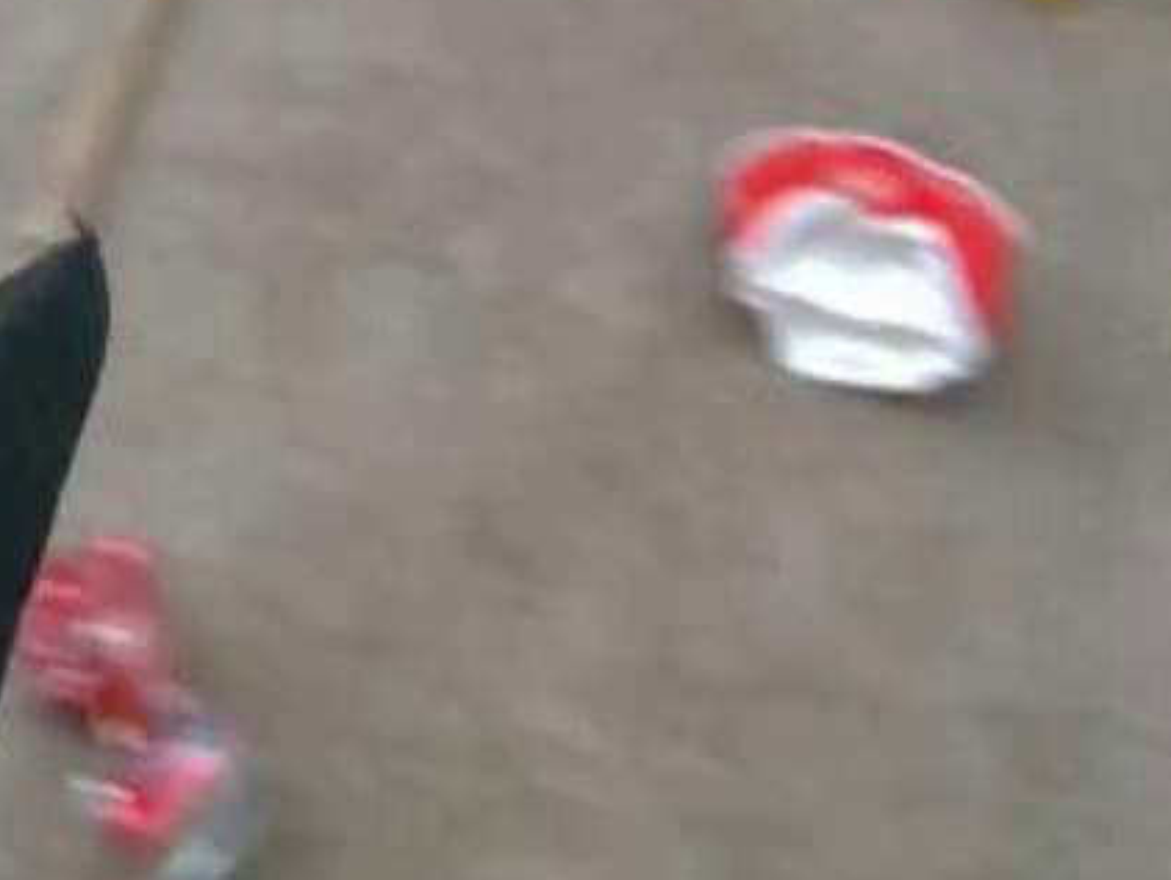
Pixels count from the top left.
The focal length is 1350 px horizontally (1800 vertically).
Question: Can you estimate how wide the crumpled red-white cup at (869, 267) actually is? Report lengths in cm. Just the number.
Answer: 14.5

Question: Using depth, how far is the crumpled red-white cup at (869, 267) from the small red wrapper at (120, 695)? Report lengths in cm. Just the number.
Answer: 36.0

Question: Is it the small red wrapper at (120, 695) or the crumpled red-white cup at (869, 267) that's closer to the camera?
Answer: small red wrapper

